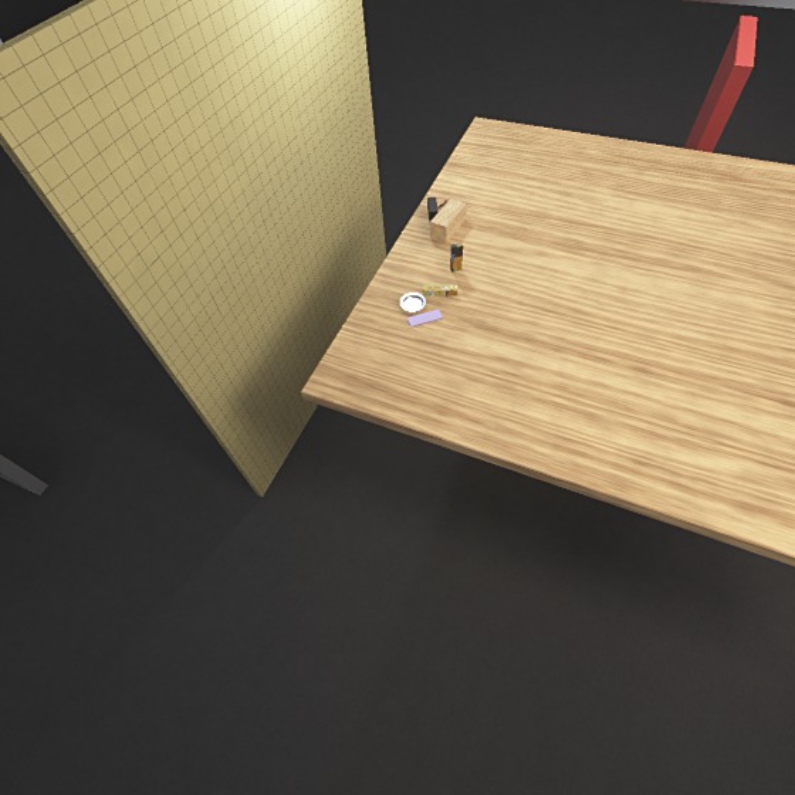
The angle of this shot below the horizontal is 56°.
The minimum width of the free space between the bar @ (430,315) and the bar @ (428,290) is 43mm.
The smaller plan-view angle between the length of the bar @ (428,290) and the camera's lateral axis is 3°.
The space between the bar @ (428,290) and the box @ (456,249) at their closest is 57mm.
